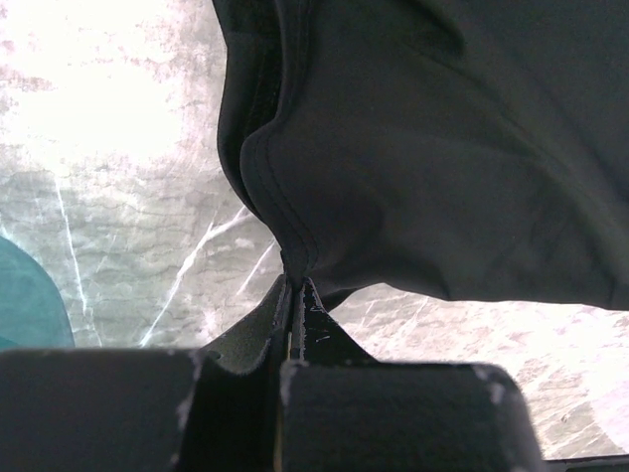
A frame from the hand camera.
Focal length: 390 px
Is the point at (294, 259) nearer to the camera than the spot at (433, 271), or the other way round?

point at (294, 259)

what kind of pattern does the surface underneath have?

marble-like, with pale veins

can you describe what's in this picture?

a dark gripper is pinching the edge of a piece of black cloth over a pale marbled surface, with part of something teal at the left edge.

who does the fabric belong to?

the photo doesn't show whose it is, so i can't tell.

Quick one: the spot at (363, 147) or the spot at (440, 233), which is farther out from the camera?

spot at (440, 233)

